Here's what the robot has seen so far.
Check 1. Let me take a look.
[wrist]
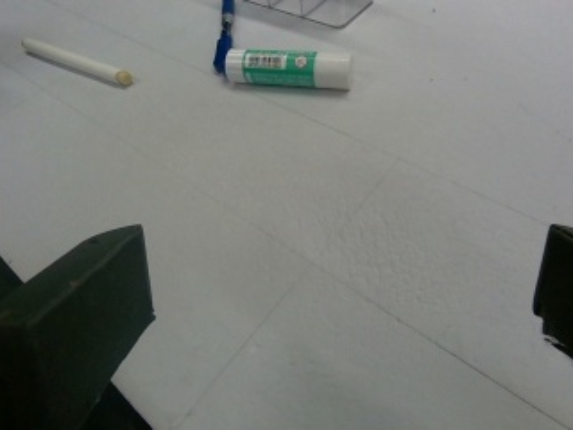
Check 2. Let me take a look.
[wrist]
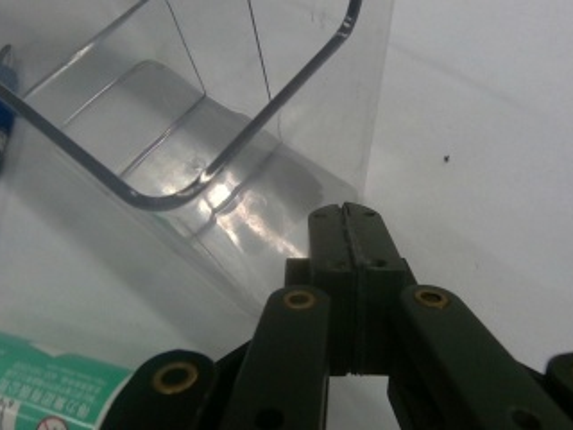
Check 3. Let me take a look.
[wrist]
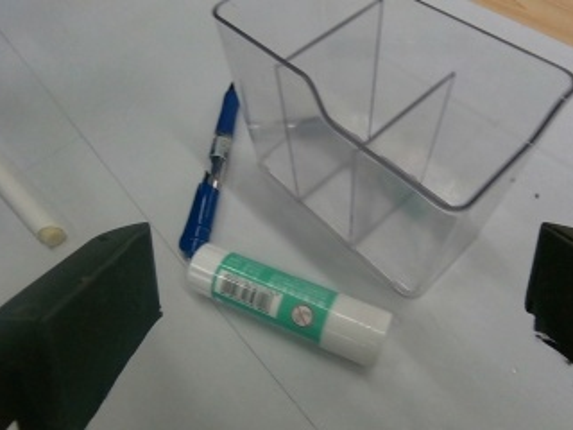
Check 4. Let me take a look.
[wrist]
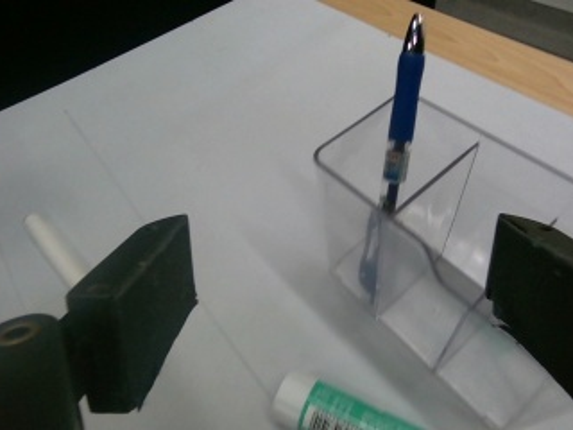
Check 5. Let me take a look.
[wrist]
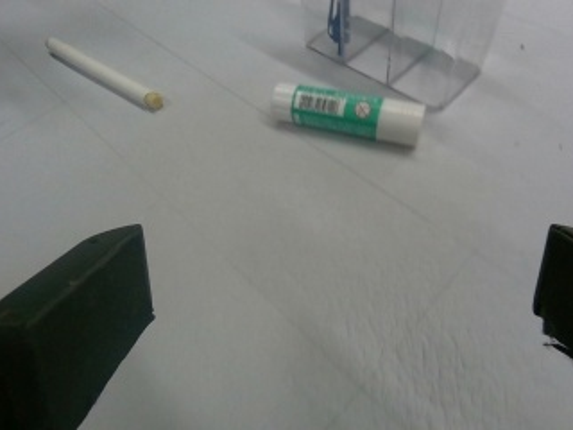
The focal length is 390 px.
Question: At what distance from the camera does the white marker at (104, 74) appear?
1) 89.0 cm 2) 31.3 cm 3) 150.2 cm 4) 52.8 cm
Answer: 2) 31.3 cm

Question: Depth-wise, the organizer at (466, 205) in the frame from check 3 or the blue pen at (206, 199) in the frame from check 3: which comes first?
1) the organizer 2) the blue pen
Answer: 1) the organizer

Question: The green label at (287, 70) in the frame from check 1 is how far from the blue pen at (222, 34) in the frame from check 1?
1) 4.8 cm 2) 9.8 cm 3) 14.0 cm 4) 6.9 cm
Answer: 2) 9.8 cm

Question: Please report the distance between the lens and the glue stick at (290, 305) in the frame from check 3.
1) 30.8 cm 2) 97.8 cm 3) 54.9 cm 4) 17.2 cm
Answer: 4) 17.2 cm

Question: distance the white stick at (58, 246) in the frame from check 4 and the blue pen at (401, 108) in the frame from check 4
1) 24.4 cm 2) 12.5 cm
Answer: 1) 24.4 cm

